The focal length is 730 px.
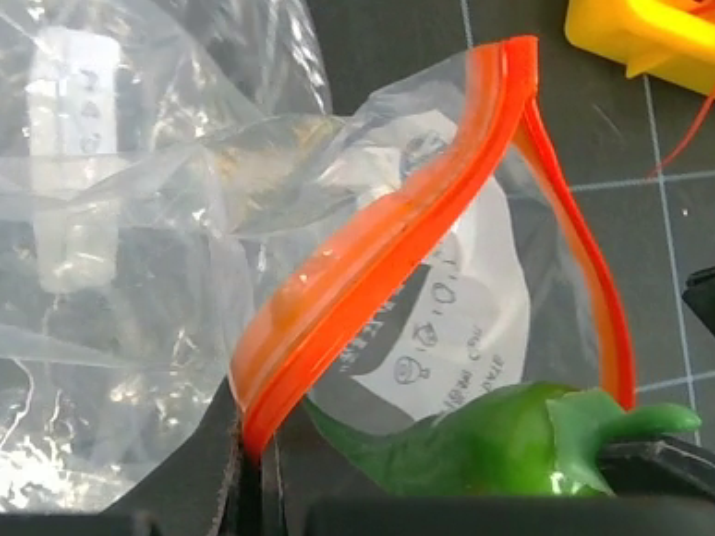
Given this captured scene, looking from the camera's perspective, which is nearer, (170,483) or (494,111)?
(170,483)

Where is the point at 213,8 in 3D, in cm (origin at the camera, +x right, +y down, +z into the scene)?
(-6.2, -11.1, 31.2)

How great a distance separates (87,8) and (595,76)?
25.9 cm

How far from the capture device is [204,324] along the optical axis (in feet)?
0.944

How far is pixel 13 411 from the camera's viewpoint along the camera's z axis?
0.893ft

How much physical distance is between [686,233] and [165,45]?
0.956ft

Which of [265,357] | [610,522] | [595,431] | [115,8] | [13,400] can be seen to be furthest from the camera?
[115,8]

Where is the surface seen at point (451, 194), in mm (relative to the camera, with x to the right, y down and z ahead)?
(15, -12, 122)

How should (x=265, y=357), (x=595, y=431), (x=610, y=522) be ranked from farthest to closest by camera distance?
(x=595, y=431), (x=265, y=357), (x=610, y=522)

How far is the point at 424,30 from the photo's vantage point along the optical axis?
36.5cm

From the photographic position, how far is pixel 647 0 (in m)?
0.337

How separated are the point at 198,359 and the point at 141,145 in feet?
0.299

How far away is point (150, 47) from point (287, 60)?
2.32 inches

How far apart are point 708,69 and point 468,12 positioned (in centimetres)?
12.1

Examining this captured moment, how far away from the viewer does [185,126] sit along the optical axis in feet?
0.990

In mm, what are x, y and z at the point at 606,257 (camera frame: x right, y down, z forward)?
(129, -5, 394)

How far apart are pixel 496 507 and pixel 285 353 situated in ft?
0.243

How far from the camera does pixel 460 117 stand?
0.466ft

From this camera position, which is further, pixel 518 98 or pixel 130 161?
pixel 130 161

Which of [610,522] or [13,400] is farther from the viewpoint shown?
[13,400]

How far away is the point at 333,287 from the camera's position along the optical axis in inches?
4.41

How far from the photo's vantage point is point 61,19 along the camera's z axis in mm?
284

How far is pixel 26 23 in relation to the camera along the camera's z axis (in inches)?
10.95
